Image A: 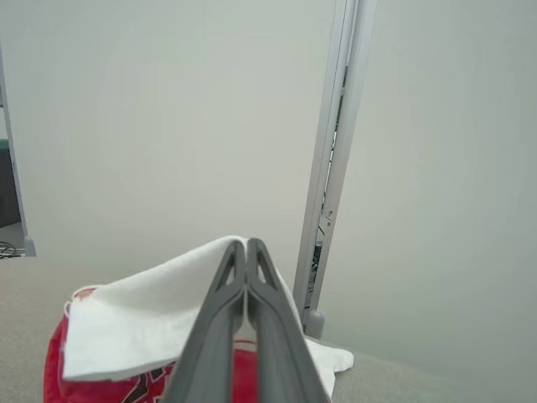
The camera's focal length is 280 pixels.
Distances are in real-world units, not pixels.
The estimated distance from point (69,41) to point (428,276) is 99.5 cm.
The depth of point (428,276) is 58.7 cm.
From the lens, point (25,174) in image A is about 81.7 cm away.
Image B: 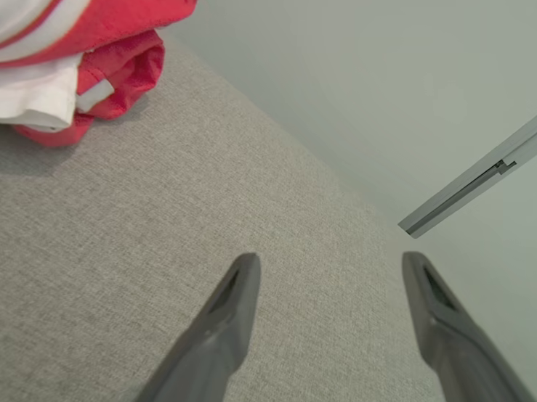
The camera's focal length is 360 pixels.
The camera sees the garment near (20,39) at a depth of 16.2 cm.
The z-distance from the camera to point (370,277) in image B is 29.9 cm.
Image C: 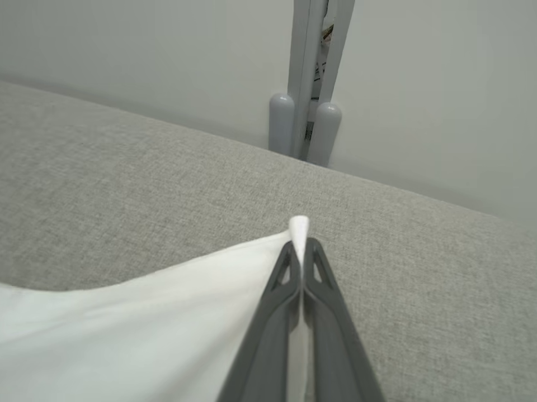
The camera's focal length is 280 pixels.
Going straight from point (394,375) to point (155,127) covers 20.3 cm.
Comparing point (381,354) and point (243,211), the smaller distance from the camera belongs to point (381,354).
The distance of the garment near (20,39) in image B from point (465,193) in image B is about 72.1 cm.
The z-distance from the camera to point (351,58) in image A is 54.1 cm.
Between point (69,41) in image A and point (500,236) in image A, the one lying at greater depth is point (69,41) in image A.
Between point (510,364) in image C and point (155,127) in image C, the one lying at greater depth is point (155,127) in image C.
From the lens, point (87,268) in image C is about 12.5 cm away.
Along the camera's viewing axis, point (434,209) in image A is 56.2 cm out.
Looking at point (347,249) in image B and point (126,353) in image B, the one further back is point (347,249) in image B.
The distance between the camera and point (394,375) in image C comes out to 10.0 cm.
